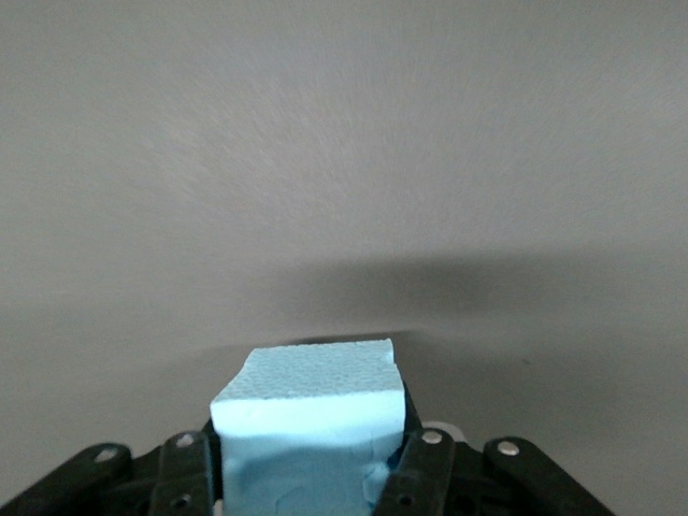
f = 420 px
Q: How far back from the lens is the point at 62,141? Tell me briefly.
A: Around 19.7 centimetres.
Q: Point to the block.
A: 312,430
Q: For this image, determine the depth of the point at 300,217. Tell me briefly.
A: The depth is 19.8 centimetres.
